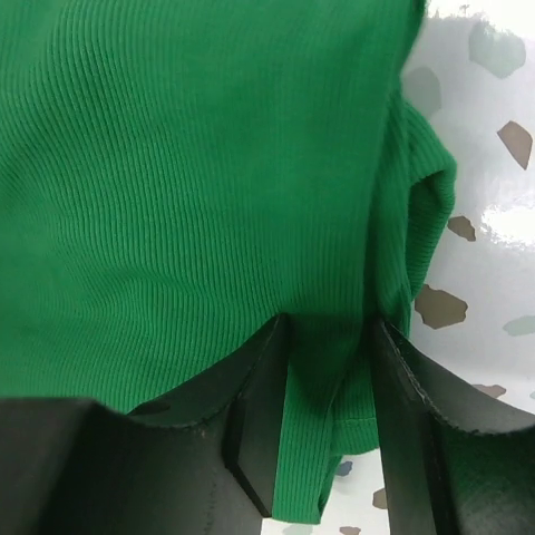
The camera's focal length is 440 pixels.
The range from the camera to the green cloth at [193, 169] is 4.6in.
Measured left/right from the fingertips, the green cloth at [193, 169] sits 1.4in to the left.
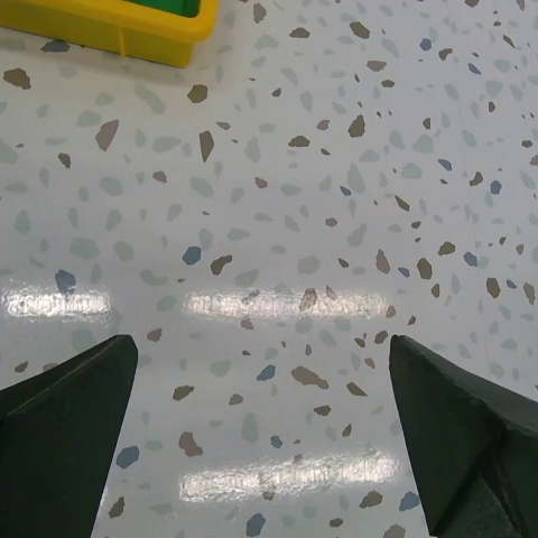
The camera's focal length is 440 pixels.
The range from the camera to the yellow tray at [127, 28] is 12.0in.
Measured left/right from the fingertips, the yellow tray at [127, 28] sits 4.0in to the left.
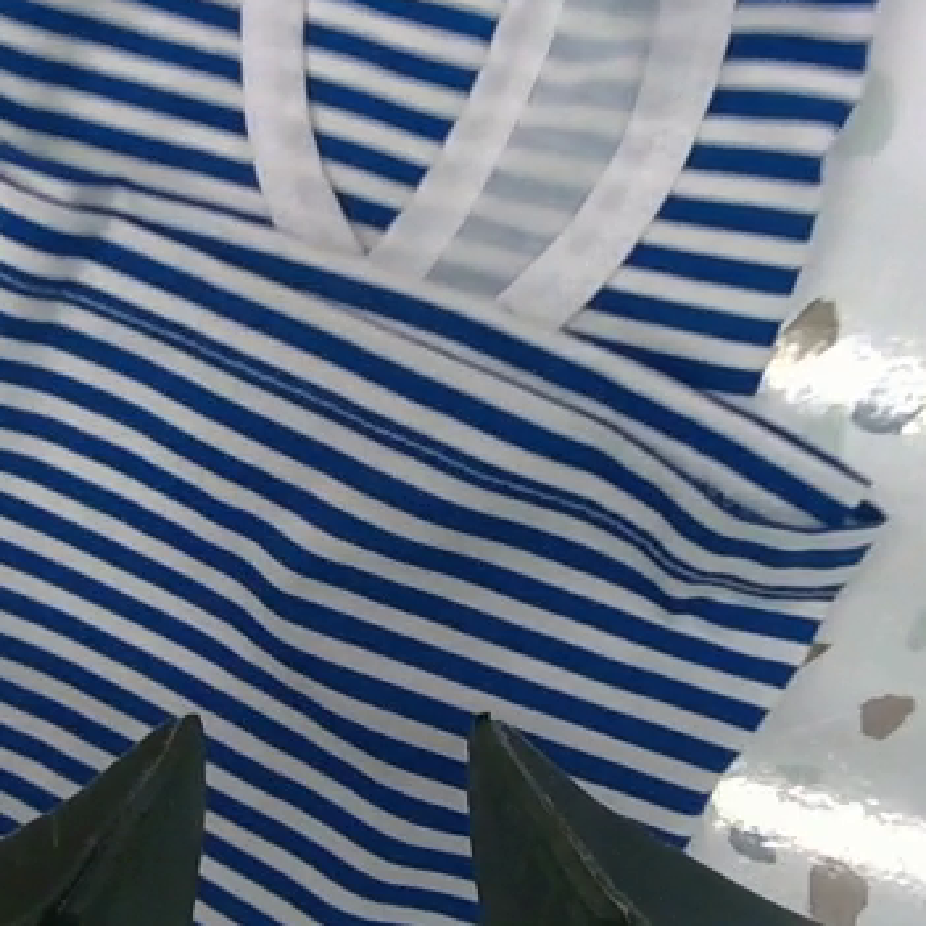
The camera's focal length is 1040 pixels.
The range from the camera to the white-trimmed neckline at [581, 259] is 8.0in.
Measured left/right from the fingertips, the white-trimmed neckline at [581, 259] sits 1.9in to the right.
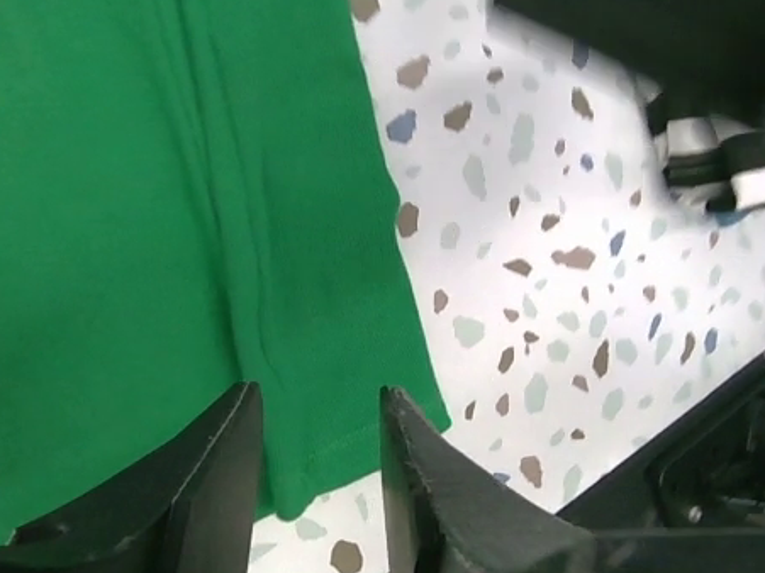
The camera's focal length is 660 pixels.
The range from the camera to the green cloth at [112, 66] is 9.3in.
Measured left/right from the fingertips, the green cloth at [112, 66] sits 3.1in to the left.
